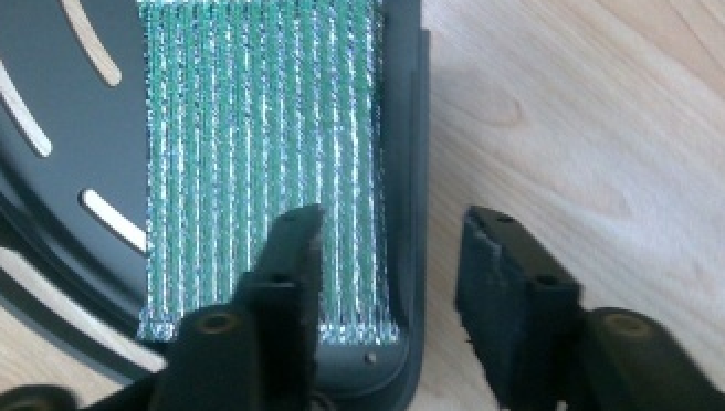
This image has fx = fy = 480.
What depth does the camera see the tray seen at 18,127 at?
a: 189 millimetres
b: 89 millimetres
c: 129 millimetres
a

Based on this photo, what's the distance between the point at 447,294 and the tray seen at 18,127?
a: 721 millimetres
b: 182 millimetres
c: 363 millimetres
b

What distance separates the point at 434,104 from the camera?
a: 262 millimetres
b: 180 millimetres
b

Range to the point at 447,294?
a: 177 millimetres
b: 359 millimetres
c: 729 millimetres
a

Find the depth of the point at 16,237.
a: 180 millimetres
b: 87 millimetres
a

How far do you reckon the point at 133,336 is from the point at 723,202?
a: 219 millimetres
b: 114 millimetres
a

